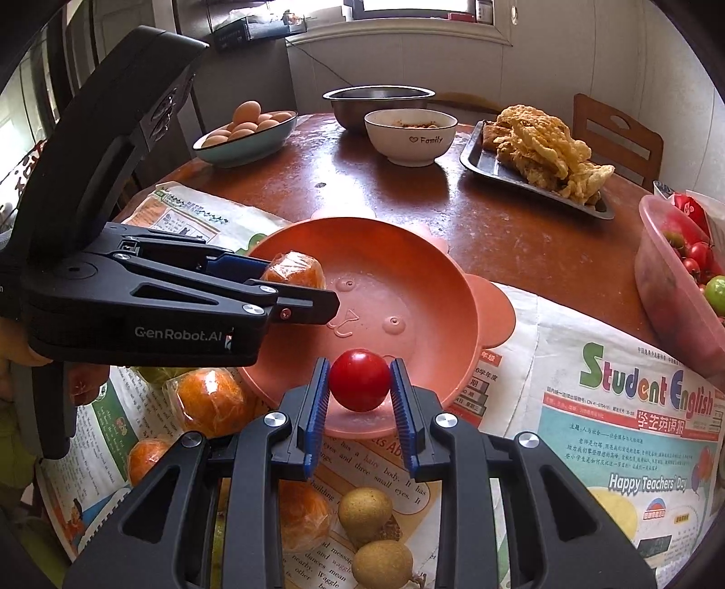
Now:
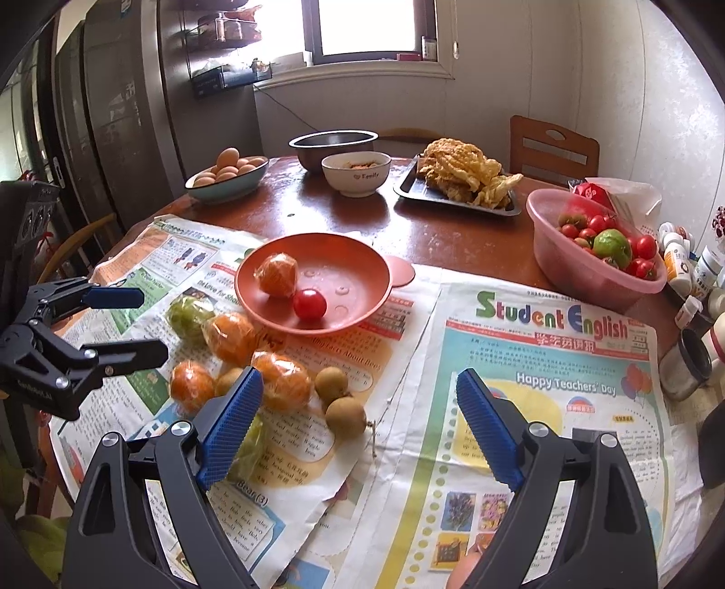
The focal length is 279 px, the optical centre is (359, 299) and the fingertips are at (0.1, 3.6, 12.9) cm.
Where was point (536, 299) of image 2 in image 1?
[645, 359]
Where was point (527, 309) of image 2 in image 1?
[635, 375]
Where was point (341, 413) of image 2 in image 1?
[378, 577]
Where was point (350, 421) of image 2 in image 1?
[389, 583]
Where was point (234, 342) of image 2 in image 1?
[208, 427]
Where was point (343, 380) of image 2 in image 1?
[384, 515]
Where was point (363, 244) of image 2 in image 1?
[430, 246]
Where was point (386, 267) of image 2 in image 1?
[471, 299]
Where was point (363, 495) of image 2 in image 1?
out of view
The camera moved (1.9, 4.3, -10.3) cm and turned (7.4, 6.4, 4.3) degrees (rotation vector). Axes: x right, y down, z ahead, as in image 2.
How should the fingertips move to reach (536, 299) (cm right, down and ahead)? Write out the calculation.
In image 1: (645, 359)
Lens distortion: too large to triangulate
Depth by eye: about 23.3 cm
Right of the camera: about 17.4 cm
Down from the camera: about 0.0 cm
Offset = (right, down, depth) - fingertips = (17.4, 0.0, 23.3) - (0.1, 3.6, 12.9) = (17.3, -3.6, 10.4) cm
Would the fingertips close on that exact spot? no
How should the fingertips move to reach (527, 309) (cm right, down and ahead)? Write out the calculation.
In image 1: (635, 375)
Lens distortion: too large to triangulate
Depth by eye: about 22.9 cm
Right of the camera: about 15.9 cm
Down from the camera: about 0.9 cm
Offset = (right, down, depth) - fingertips = (15.9, 0.9, 22.9) - (0.1, 3.6, 12.9) = (15.8, -2.7, 10.0) cm
Would the fingertips close on that exact spot? no
